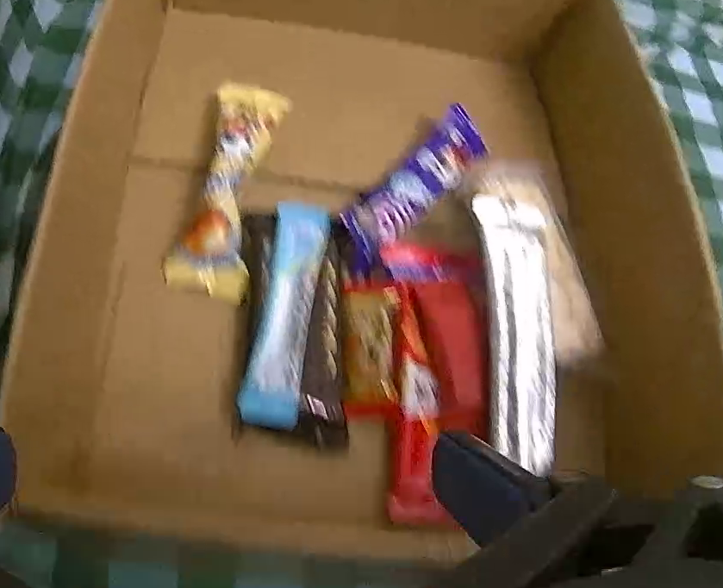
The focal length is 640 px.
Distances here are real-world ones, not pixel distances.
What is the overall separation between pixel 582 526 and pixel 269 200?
11.05 inches

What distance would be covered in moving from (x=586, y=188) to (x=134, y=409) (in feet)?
0.930

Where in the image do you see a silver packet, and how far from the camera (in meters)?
(514,324), 0.302 meters

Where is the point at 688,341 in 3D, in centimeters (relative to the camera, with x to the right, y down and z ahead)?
(15.4, 2.2, 27.1)

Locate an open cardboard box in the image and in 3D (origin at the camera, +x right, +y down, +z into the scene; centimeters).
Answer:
[109,184], at (-11.9, -5.2, 28.5)

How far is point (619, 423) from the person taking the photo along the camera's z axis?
1.032 feet

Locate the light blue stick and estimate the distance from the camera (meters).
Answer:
(286, 315), 0.291 meters

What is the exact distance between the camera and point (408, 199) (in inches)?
13.24

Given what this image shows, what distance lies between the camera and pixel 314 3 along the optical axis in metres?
0.388

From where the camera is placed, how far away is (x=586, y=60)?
37.3 centimetres

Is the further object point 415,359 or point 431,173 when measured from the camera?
point 431,173

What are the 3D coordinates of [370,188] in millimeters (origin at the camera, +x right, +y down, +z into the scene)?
(6, -58, 356)

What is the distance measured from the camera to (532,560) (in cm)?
7.5

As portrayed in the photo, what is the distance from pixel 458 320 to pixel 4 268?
0.790 feet

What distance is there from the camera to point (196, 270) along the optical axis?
30.6 centimetres

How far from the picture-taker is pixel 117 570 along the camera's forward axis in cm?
27.1

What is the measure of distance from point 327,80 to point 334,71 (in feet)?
0.034

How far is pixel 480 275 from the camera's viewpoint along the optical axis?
32.3 centimetres

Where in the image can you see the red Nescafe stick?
[414,402]

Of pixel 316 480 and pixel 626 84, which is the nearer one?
pixel 316 480

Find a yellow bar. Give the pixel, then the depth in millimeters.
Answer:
(230,194), 308 millimeters

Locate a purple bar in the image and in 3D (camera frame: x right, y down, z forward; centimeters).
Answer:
[414,184], at (2.9, -5.8, 34.1)

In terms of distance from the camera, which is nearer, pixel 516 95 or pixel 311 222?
pixel 311 222
